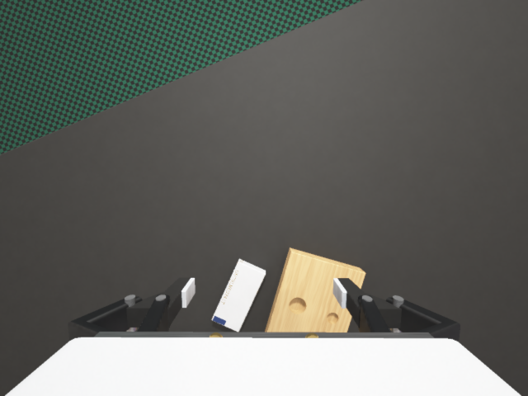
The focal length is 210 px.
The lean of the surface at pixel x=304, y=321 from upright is 90°.
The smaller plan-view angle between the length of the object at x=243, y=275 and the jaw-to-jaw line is 66°.
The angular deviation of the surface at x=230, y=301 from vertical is 90°.
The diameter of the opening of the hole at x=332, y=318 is 1 centimetre.
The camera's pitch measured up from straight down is 3°.
